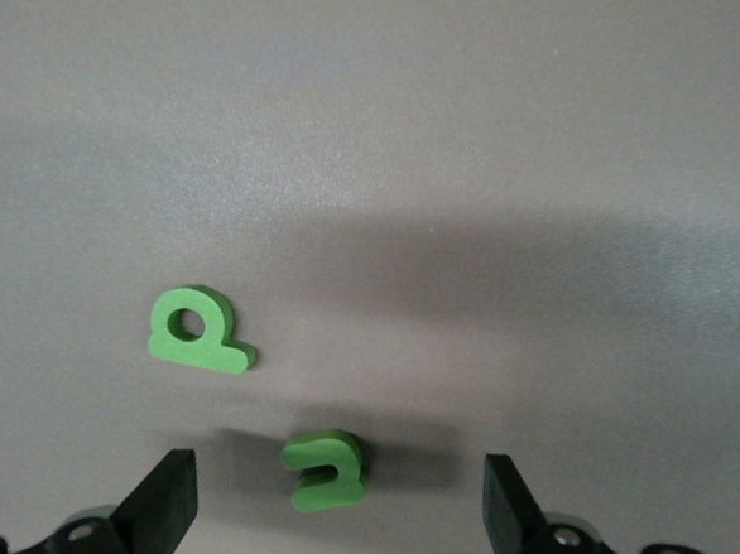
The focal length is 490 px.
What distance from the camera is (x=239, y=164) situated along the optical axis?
0.496 ft

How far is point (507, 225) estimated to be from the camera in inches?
5.85

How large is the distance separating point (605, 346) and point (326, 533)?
0.11 meters

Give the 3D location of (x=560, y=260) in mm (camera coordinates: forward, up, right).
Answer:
(149, 5, 58)

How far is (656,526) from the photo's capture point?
15.5 cm

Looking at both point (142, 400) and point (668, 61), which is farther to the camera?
point (142, 400)

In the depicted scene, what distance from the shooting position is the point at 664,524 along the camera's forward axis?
0.509 feet

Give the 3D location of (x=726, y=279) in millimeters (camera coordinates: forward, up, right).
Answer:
(146, -1, 108)

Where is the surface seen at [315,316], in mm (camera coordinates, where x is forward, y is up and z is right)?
(155, -12, -17)

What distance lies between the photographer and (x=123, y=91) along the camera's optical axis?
5.93 inches

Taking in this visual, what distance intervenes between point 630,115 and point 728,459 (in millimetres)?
112

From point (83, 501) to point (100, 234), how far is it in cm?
9.3

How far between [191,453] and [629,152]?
0.520 feet

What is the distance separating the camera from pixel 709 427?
15.1cm

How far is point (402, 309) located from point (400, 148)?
4.9cm

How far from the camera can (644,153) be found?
0.14m

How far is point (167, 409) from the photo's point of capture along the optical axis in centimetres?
16.1

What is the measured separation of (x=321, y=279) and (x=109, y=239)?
6.9 centimetres

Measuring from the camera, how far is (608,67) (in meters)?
0.14
